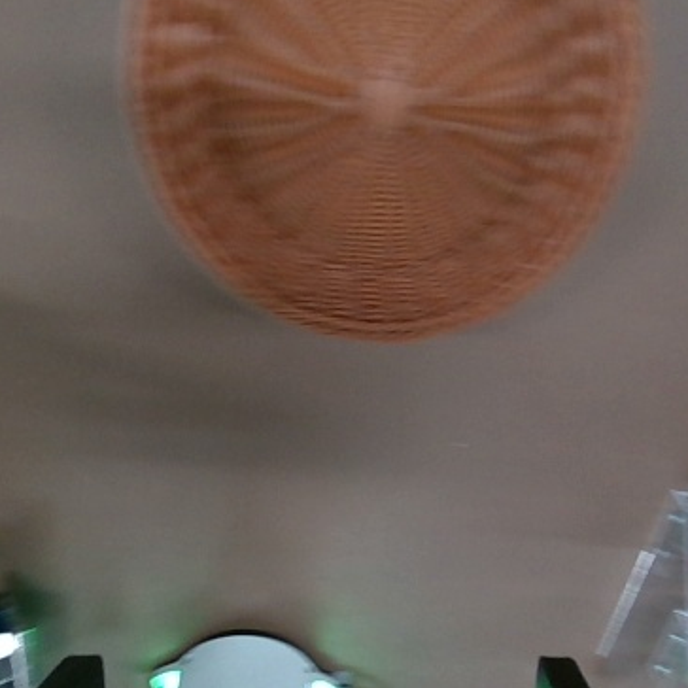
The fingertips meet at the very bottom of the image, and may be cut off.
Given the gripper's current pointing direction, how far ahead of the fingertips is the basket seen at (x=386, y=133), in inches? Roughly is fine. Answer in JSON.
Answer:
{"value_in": 14}
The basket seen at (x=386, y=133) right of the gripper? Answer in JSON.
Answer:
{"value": true}
